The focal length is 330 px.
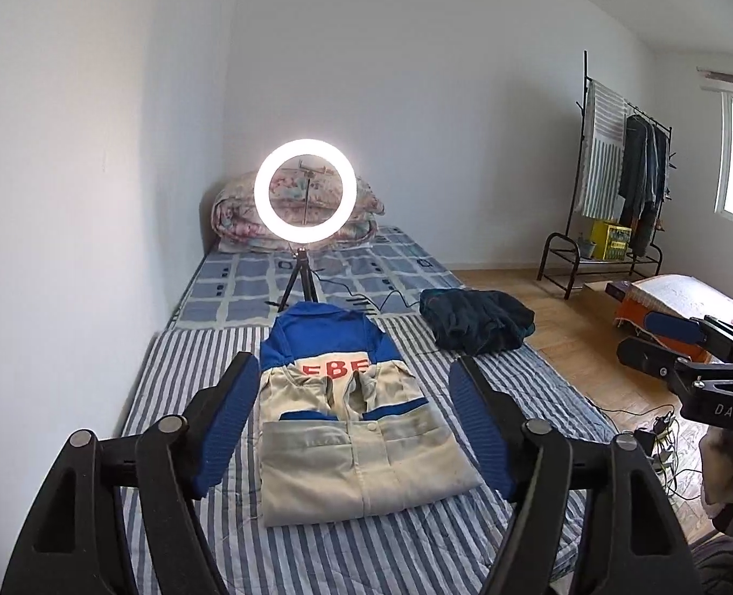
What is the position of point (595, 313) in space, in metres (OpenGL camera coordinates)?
(1.427, -0.125, -1.705)

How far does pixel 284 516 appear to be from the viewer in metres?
0.359

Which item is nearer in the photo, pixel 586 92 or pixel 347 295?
pixel 347 295

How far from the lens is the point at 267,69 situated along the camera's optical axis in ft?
4.483

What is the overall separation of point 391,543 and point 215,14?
5.614 ft

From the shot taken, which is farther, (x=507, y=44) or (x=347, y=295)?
(x=507, y=44)

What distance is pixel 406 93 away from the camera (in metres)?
1.596

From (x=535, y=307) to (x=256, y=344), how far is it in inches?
63.60

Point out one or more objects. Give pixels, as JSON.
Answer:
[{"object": "bed", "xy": [350, 567]}]

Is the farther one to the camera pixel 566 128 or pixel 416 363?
pixel 566 128

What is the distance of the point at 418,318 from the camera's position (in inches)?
36.93

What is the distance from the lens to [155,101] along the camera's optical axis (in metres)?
0.584

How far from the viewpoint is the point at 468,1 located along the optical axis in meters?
1.369

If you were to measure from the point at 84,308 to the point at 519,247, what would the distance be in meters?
2.467

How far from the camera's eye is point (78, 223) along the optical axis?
1.195 feet

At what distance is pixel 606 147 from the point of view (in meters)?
1.653

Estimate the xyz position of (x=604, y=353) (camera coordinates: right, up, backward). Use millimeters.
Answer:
(1214, -306, -1362)

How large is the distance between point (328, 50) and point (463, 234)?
1404mm
